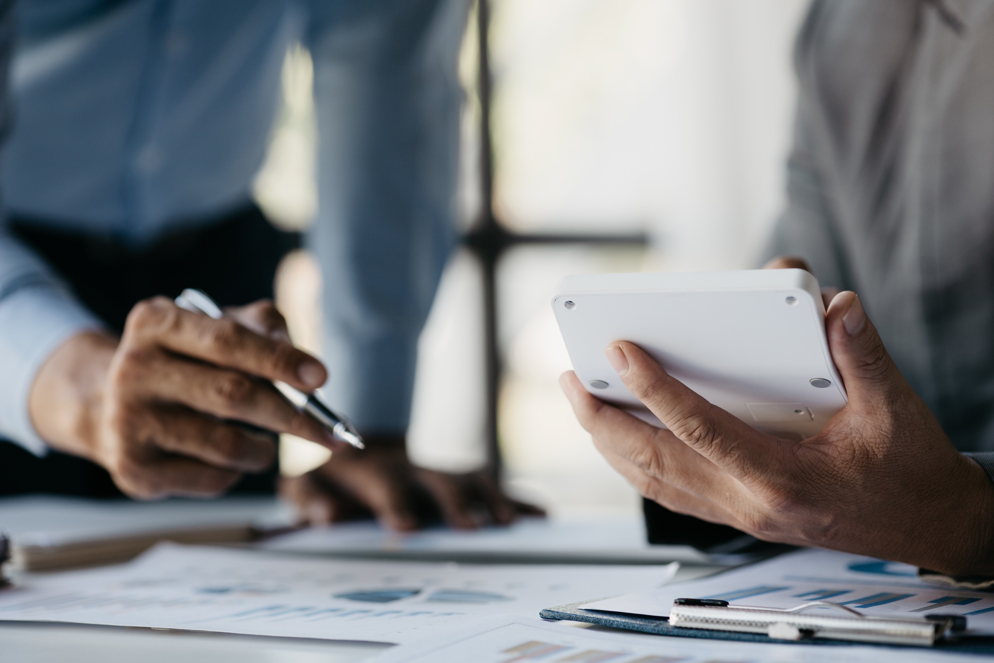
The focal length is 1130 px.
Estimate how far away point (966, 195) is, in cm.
66.8
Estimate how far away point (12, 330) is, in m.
0.57
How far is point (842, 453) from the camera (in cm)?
38.5
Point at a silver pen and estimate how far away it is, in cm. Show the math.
Location: (288, 391)
Edge pixels: (183, 292), (364, 447)
Size in the image = √((364 − 183)² + (447 − 292)²) = 238 px
Actual size ≈ 11.0 cm
Depth = focal length × actual size ÷ size in the image = 1130 × 11.0 ÷ 238 = 52.2 cm
